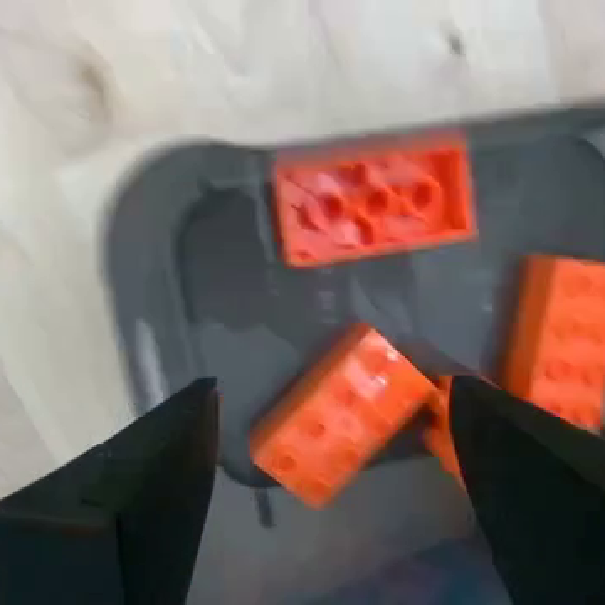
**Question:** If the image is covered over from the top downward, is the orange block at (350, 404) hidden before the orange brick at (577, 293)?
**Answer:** no

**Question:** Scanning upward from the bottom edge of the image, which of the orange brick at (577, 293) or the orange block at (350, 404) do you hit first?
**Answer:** the orange block

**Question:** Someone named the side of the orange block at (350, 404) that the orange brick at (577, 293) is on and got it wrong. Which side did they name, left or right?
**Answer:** left

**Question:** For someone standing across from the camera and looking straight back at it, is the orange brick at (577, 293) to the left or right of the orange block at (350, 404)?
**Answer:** left

